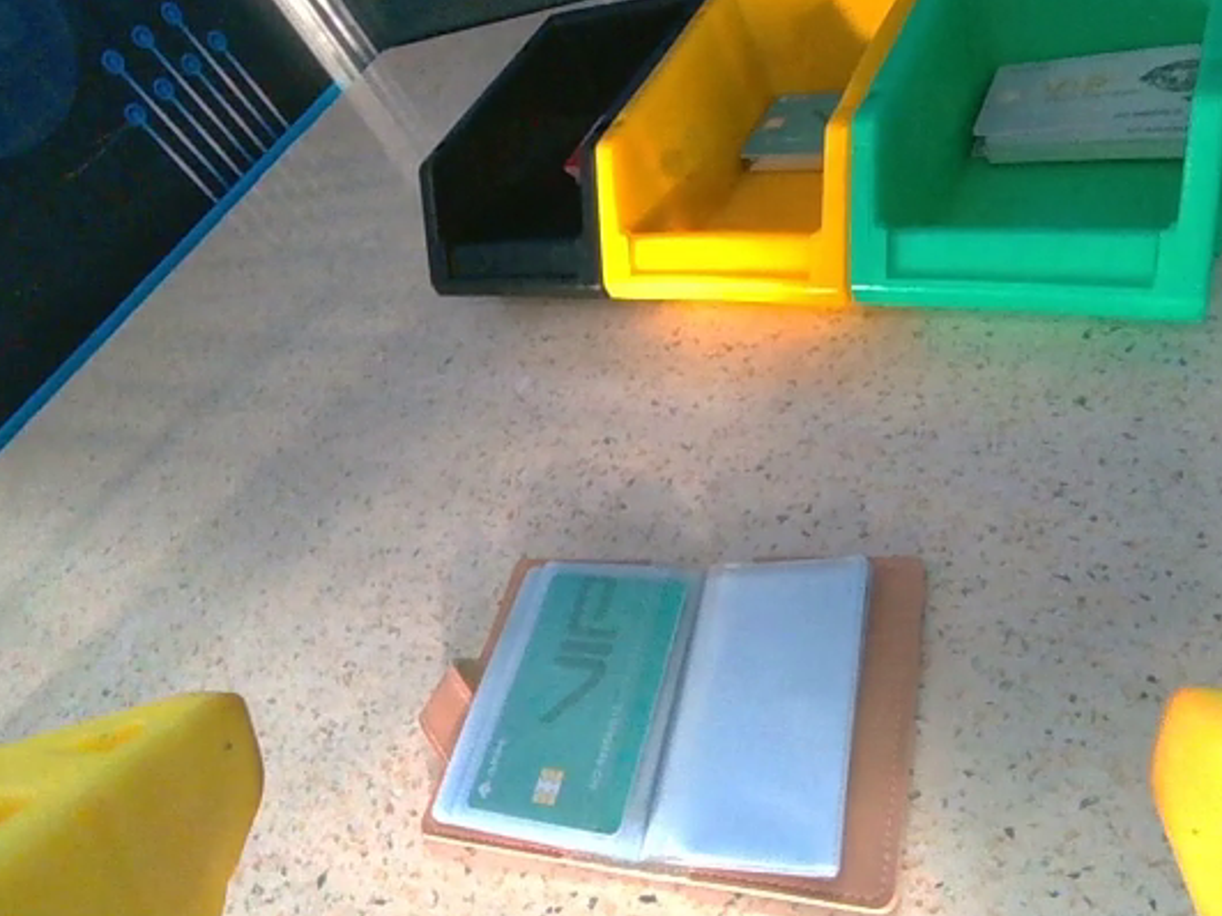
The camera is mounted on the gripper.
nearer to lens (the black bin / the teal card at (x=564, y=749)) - The teal card.
